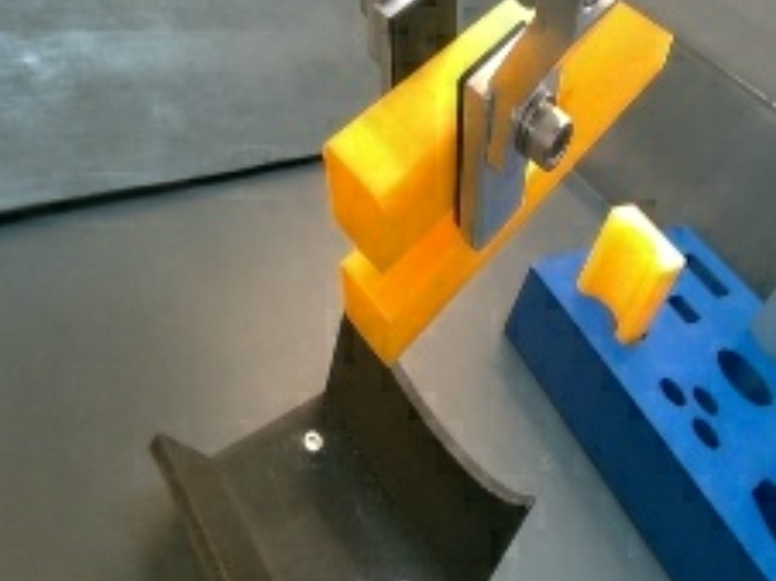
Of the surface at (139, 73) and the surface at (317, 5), the surface at (139, 73) is lower.
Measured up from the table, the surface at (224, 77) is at 4.4 cm.
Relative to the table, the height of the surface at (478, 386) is 0.0 cm.
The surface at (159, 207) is 0.0 cm above the table.
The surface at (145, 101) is 3.7 cm above the table.
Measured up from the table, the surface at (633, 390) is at 5.0 cm.
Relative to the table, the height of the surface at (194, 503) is 3.6 cm.
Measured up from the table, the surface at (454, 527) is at 3.4 cm.
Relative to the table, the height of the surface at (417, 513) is 1.7 cm.
